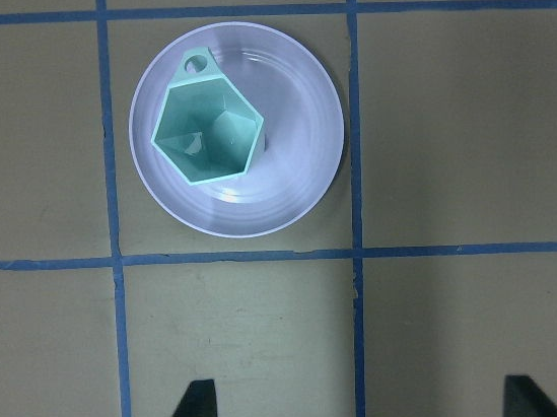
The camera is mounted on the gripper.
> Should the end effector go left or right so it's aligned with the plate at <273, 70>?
left
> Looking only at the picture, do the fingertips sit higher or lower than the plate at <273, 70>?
lower
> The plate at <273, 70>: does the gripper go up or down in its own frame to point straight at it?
up
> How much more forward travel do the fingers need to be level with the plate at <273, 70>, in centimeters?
31.2
